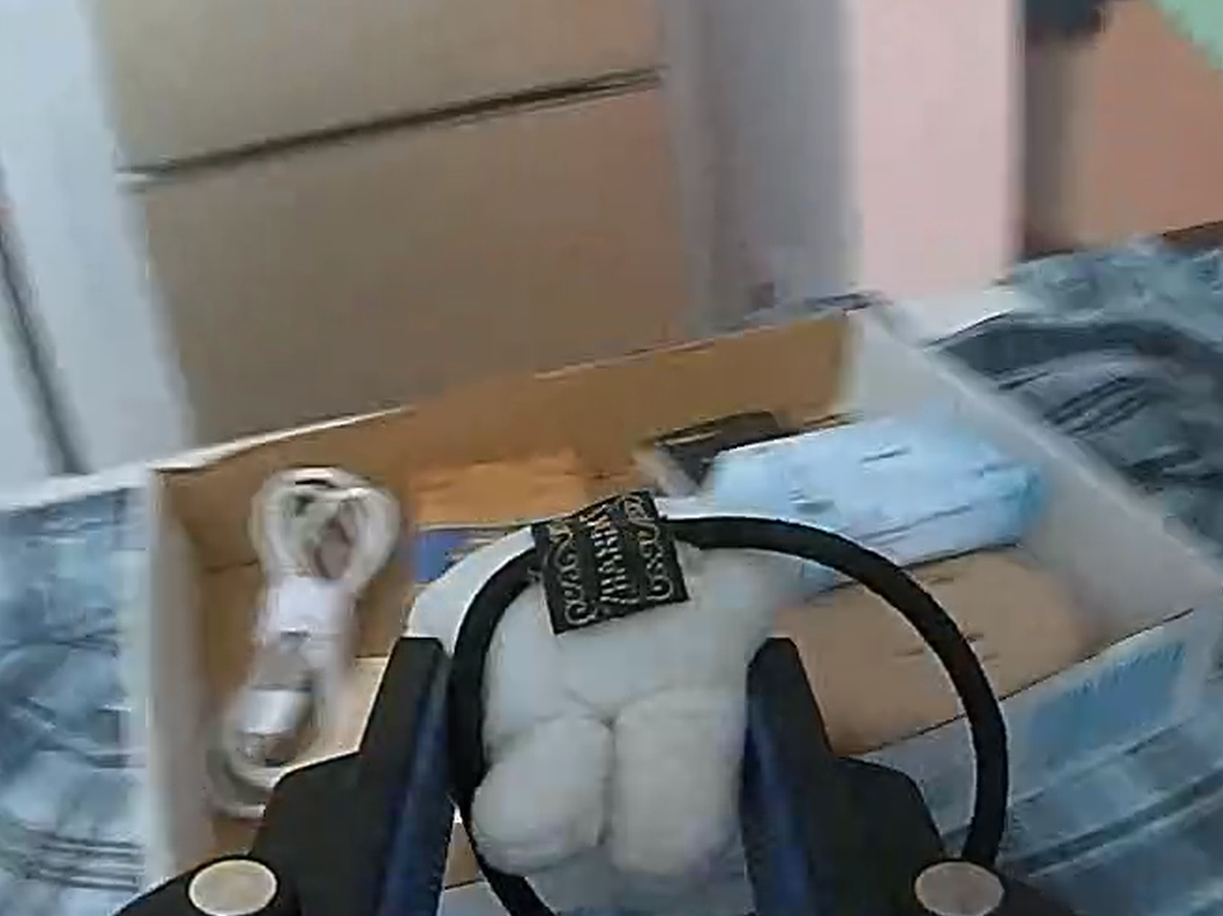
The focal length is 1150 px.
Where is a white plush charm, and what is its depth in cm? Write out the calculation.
Location: (610, 728)
Opposite edges: (485, 699), (746, 724)
Size in pixels = sqrt((746 - 485)^2 + (724 - 699)^2) = 262 px
True size ≈ 2.6 cm
Distance from the camera = focal length * true size / size in pixels = 1150 * 2.6 / 262 = 11.4 cm
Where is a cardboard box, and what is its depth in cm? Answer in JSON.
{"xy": [1151, 593], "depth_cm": 26.0}
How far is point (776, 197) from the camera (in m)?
1.494
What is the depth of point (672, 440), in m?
0.354
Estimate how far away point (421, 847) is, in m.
0.093
